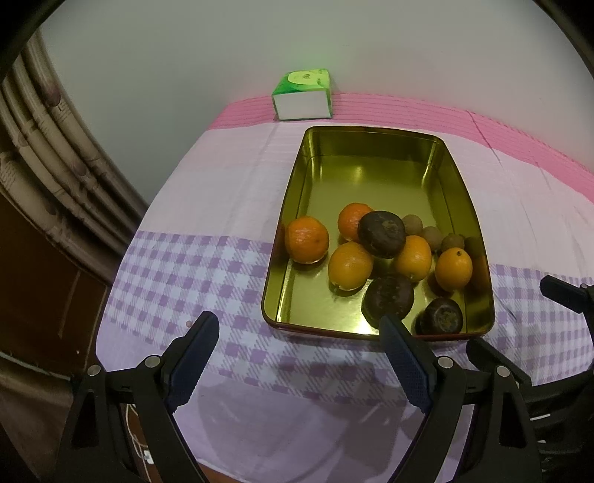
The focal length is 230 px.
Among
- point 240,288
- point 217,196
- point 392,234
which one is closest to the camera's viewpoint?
point 392,234

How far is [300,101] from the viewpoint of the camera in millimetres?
321

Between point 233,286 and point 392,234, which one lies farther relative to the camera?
point 233,286

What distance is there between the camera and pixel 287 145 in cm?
31.4

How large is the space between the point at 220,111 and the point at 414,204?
0.517 metres

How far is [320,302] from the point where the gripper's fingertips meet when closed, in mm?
65

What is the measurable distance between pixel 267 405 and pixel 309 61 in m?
0.550

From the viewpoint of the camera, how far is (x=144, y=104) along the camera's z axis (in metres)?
0.451

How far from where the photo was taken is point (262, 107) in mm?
407

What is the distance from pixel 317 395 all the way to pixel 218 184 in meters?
0.278

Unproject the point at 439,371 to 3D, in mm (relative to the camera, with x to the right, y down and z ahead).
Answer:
(52, 44, 62)

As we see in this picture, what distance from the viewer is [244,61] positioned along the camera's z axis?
14.05 inches

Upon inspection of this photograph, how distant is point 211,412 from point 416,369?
178 mm

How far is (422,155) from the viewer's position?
247 mm

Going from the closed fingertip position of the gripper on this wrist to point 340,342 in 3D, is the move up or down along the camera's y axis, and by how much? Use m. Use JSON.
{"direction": "down", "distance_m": 0.039}

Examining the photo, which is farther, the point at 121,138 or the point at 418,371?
the point at 121,138

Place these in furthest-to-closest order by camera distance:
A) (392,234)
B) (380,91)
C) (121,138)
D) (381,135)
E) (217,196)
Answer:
1. (121,138)
2. (380,91)
3. (217,196)
4. (381,135)
5. (392,234)

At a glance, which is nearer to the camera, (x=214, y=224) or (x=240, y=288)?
(x=240, y=288)

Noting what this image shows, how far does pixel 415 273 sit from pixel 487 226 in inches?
5.55

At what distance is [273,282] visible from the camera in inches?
6.68

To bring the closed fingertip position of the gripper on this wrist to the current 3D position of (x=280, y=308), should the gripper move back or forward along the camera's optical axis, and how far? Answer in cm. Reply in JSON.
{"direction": "forward", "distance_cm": 5.9}

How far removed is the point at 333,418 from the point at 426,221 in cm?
21.0

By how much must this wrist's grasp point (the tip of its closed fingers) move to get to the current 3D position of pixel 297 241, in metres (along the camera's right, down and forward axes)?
(0.001, -0.043, 0.056)

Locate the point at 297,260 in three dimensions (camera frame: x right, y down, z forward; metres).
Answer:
(0.000, 0.008, 0.196)

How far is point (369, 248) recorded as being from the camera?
168 millimetres

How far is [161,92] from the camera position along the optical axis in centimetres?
42.1

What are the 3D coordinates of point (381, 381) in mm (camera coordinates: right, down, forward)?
(68, 104, 152)
